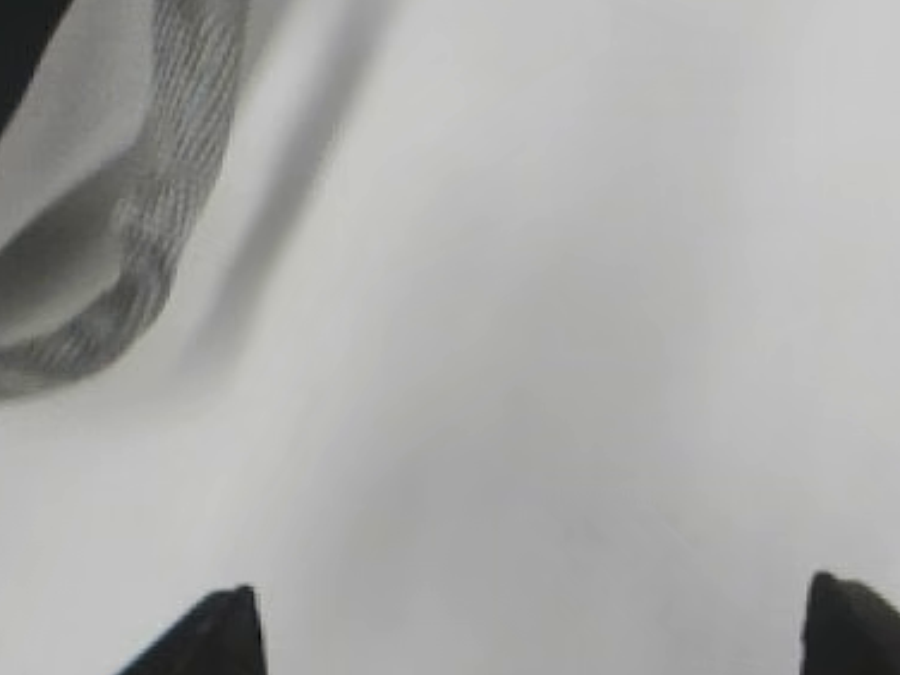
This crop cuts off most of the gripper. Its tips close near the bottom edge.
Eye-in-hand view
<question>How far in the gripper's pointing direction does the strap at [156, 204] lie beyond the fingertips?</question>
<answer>0.206 m in the pointing direction.</answer>
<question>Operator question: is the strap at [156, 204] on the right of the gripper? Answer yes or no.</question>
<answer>No</answer>
